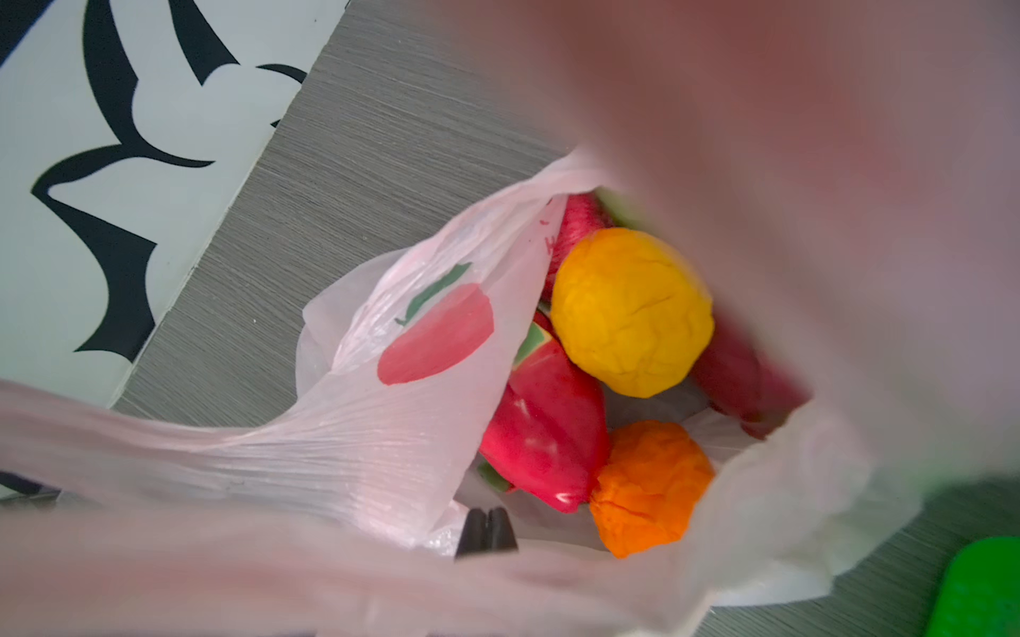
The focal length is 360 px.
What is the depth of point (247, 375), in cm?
30.5
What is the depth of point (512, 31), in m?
0.319
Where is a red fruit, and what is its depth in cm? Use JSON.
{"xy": [547, 439], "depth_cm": 16.1}
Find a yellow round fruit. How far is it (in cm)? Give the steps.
Position in the image: (632, 301)
Endpoints: (562, 264), (697, 356)
Span in the image = sqrt((697 - 562)^2 + (356 - 264)^2) = 163 px
True span: about 6.6 cm
Distance from the camera = focal length * true span / span in the image = 360 * 6.6 / 163 = 14.6 cm
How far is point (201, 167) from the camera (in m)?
0.353
